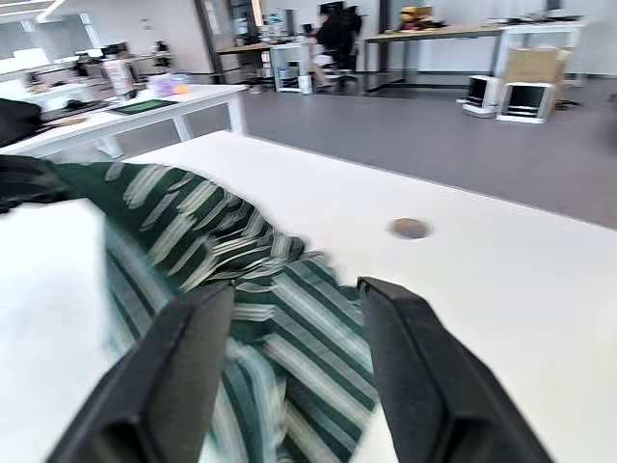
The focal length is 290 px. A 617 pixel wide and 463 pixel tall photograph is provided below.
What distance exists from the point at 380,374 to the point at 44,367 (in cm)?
32.9

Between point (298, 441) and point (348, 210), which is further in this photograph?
point (348, 210)

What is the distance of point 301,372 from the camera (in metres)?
0.220

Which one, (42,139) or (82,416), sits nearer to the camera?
(82,416)

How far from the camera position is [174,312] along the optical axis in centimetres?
7.3

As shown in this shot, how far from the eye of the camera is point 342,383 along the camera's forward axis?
21.3 cm

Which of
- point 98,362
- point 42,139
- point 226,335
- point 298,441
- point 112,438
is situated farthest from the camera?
point 42,139

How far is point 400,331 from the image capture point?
68 mm

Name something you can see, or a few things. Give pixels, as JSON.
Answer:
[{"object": "striped T-shirt", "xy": [231, 269]}]

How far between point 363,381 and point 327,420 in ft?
0.121

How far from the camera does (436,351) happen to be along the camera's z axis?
0.061 m

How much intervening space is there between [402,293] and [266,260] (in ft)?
0.772

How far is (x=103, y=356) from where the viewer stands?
26.3cm

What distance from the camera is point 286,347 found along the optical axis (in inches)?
9.16

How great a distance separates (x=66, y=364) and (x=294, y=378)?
8.56 inches

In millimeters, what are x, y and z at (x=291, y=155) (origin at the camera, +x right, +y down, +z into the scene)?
(-33, -197, 608)

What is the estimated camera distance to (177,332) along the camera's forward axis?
66 mm

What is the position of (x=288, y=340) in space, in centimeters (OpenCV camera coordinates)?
(-1.5, 7.2, 23.7)
